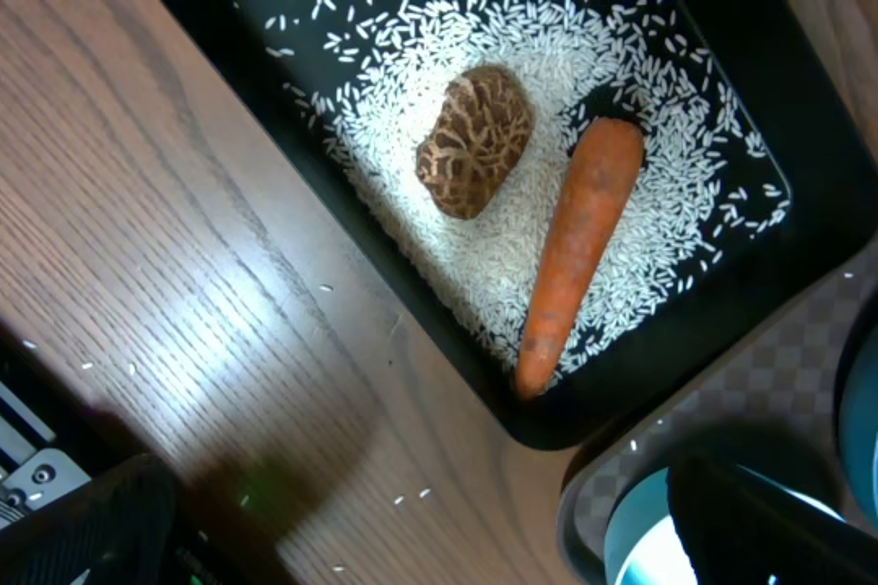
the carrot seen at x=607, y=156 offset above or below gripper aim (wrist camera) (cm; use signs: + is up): 2.8
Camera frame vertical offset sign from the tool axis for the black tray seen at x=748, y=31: up
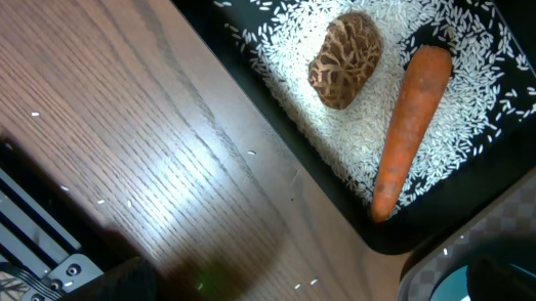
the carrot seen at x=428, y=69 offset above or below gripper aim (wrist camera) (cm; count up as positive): 2.8
